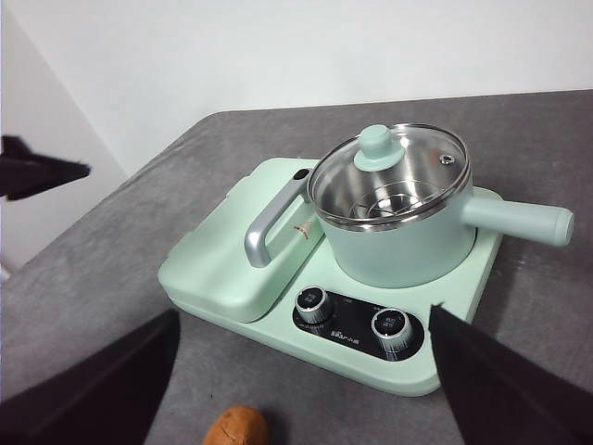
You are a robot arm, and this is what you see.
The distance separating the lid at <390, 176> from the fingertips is 11.3 inches.
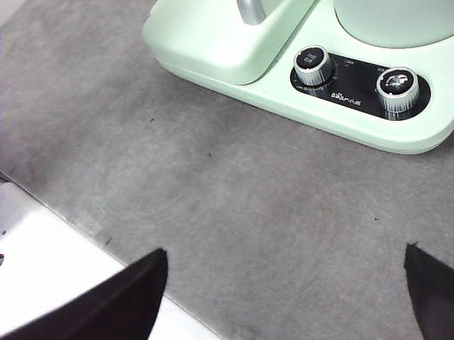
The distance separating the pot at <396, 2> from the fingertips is 10.5 inches.
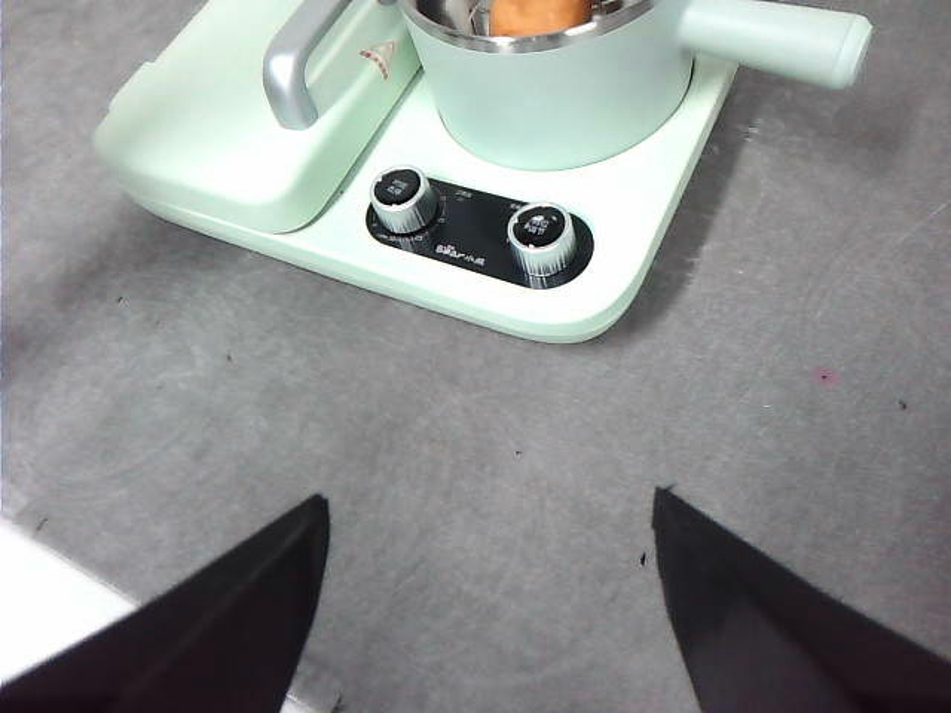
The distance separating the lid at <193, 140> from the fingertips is 14.1 inches.
